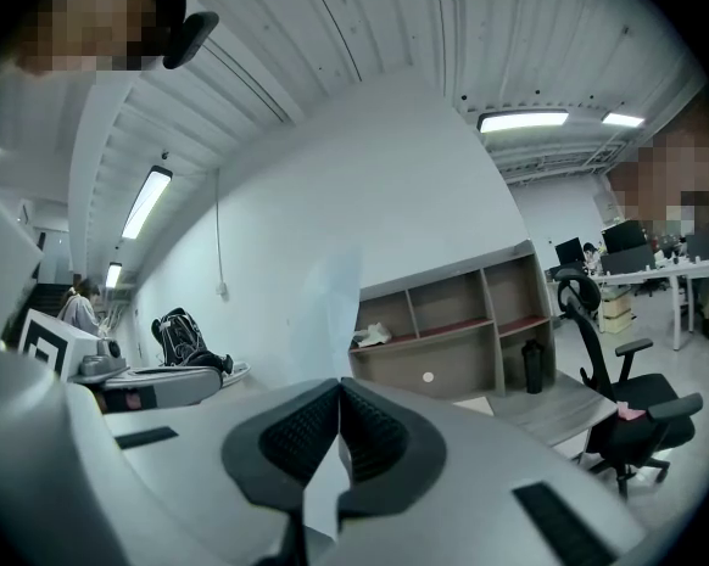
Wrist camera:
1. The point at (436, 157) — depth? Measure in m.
0.847 metres.
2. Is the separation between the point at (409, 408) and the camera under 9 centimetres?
Yes.
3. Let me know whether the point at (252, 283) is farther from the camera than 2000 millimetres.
No.
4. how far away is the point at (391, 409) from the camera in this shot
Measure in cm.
6.6 centimetres.
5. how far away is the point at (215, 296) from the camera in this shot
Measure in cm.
131.9 centimetres.
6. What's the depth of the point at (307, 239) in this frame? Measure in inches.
41.5 inches.
